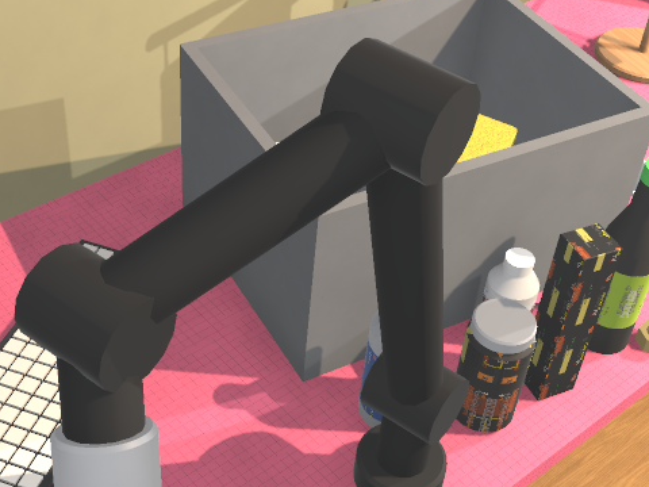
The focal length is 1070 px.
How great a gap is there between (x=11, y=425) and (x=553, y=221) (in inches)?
22.73

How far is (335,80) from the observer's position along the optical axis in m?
0.60

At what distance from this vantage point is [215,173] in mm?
1128

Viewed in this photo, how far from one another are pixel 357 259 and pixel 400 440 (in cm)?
17.4

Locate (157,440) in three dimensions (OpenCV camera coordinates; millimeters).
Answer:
(-101, 119, 648)

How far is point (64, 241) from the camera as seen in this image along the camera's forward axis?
1.20m

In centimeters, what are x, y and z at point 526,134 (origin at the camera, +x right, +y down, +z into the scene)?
(24.2, -13.0, 127.6)

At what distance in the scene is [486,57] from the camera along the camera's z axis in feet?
4.28

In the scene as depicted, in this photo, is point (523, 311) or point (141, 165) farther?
point (141, 165)

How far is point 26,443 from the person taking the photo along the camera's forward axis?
0.97 meters

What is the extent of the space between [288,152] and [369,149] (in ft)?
0.15

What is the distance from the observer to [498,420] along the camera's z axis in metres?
1.03

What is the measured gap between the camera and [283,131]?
1247 mm

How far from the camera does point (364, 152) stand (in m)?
0.60

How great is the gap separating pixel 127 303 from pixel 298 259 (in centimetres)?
40.5
